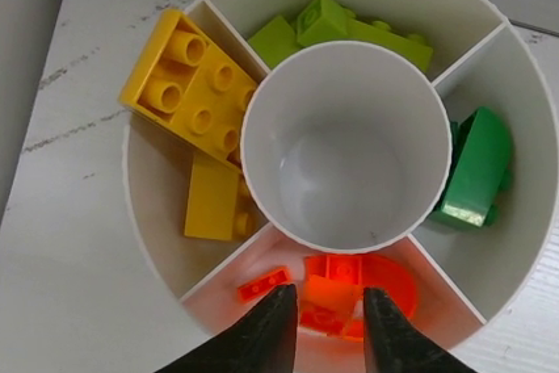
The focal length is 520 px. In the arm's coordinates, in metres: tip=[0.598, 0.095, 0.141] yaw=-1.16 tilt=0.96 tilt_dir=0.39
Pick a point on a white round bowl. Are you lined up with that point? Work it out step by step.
White round bowl: at (539, 88)
Spot straight below the gripper: (326, 290)
Offset right in the image ~ 0.074 m
Offset up in the image ~ 0.069 m
Image right, in the arm's axes = (cos(yaw), sin(yaw)) = (cos(-1.16), sin(-1.16)) = (0.399, -0.917)
Image up, in the arm's axes = (-sin(yaw), cos(yaw)) = (0.917, 0.399)
Move = offset right * image right + offset up * image up = 0.074 * (0.399, -0.917) + 0.069 * (0.917, 0.399) = (0.093, -0.040) m
Target = tip + move = (0.598, 0.095) + (0.093, -0.040) = (0.691, 0.055) m
Distance to move = sqrt(0.093**2 + (-0.040)**2) = 0.101 m
Lined up (within 0.02 m)? 0.101 >= 0.02, so no
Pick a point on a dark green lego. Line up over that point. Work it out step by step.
Dark green lego: at (478, 167)
Spot straight below the gripper: (326, 290)
Offset right in the image ~ 0.062 m
Offset up in the image ~ 0.050 m
Image right, in the arm's axes = (cos(yaw), sin(yaw)) = (cos(-1.16), sin(-1.16)) = (0.399, -0.917)
Image up, in the arm's axes = (-sin(yaw), cos(yaw)) = (0.917, 0.399)
Move = offset right * image right + offset up * image up = 0.062 * (0.399, -0.917) + 0.050 * (0.917, 0.399) = (0.071, -0.037) m
Target = tip + move = (0.598, 0.095) + (0.071, -0.037) = (0.669, 0.058) m
Distance to move = sqrt(0.071**2 + (-0.037)**2) = 0.080 m
Lined up before the move (within 0.02 m)? 0.080 >= 0.02, so no
